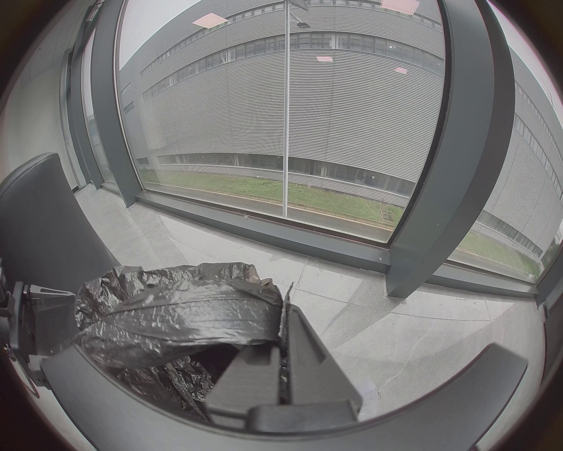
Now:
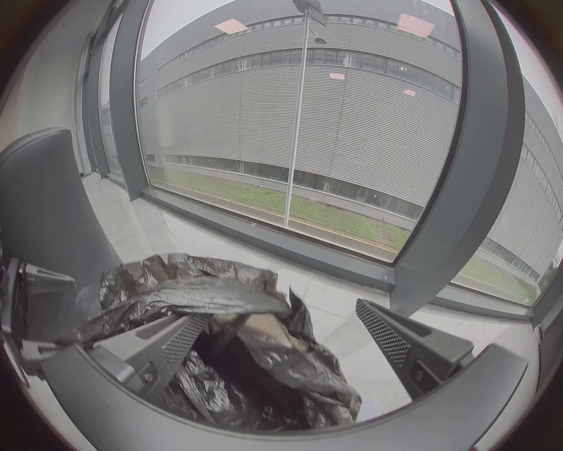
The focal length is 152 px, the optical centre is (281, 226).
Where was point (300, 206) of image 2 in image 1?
[298, 193]
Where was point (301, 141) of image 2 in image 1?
[292, 128]
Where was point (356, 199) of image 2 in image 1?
[354, 181]
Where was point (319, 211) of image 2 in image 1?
[316, 197]
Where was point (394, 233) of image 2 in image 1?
[395, 213]
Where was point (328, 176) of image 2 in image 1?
[324, 161]
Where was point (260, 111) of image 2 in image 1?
[248, 102]
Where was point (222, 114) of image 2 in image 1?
[210, 109]
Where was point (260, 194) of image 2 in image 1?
[256, 185]
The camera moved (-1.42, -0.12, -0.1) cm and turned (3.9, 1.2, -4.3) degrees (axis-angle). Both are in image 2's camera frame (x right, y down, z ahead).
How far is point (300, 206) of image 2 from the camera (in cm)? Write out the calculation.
Match in image 1: (298, 193)
Lens distortion: small
With the camera's turn undone = (298, 193) rotated by (-3.9, -1.2, 4.3) degrees = (297, 205)
Disparity in x = 297 − 300 = -3 px, too small to triangulate
Depth by eye ≈ 48.3 cm
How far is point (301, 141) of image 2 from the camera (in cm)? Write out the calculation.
Match in image 1: (292, 128)
Lens distortion: too large to triangulate
Depth by eye ≈ 38.1 cm
